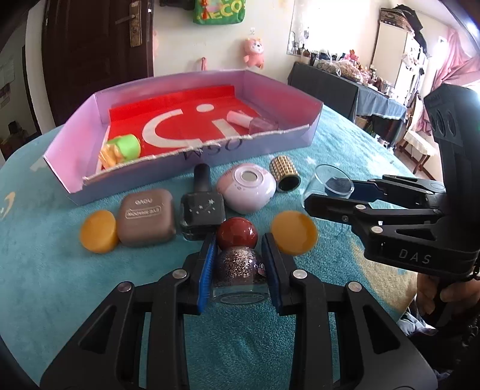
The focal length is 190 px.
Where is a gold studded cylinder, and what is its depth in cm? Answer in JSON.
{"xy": [285, 174], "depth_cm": 16.4}
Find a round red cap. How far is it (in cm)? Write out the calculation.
Position in the image: (237, 233)
Endpoints: (216, 233), (257, 232)
Apparent size = √((257 - 216)² + (233 - 232)²) = 41 px
True size ≈ 2.5 cm
Depth = focal length × true size / apparent size = 190 × 2.5 / 41 = 11.6 cm
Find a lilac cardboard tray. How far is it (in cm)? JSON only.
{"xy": [165, 167], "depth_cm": 15.7}
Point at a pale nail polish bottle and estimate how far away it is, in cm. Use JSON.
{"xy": [252, 121], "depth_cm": 23.8}
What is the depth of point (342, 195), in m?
0.125
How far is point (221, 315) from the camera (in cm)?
9.7
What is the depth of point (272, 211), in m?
0.161
